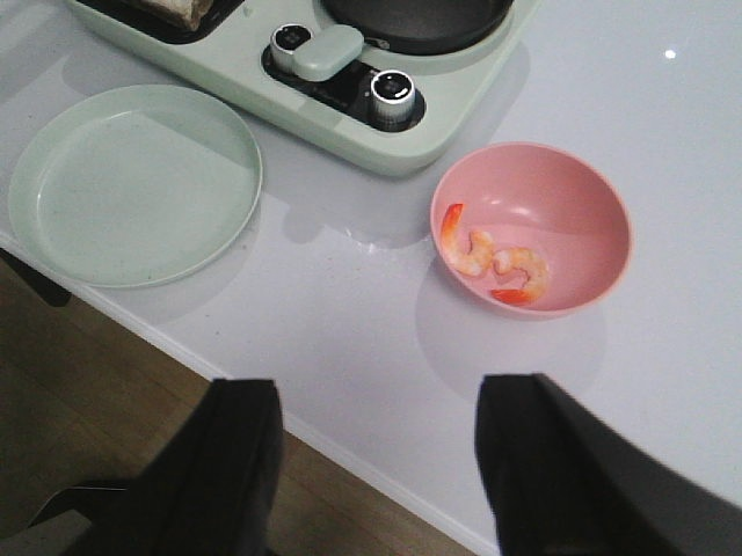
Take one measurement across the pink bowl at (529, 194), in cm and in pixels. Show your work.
Real size ≈ 13.1 cm
Edge pixels: (446, 173), (614, 284)
Size in pixels = √((614 - 446)² + (284 - 173)²) = 201 px
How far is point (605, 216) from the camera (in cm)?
40.0
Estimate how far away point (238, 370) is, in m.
0.392
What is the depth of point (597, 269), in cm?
39.2
